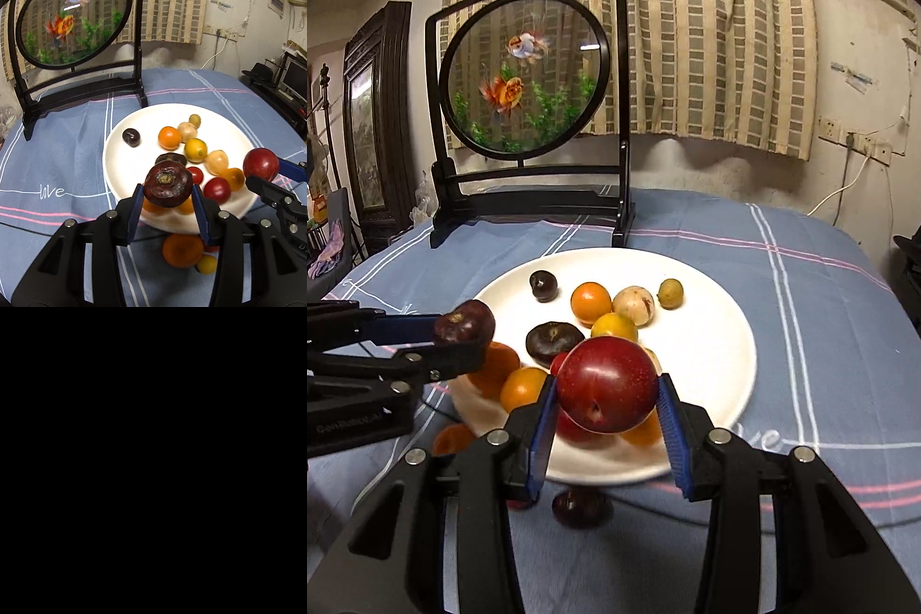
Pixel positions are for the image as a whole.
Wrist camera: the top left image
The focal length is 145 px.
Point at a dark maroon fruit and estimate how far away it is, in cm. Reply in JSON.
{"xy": [168, 186], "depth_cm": 11.0}
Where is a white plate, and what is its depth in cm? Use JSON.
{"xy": [226, 123], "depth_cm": 27.9}
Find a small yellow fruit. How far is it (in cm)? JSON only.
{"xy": [206, 264], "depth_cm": 12.2}
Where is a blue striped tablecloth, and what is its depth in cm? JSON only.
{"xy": [60, 165], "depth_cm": 20.8}
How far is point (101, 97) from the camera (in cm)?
36.8
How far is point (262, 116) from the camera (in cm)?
34.6
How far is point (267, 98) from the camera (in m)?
0.86
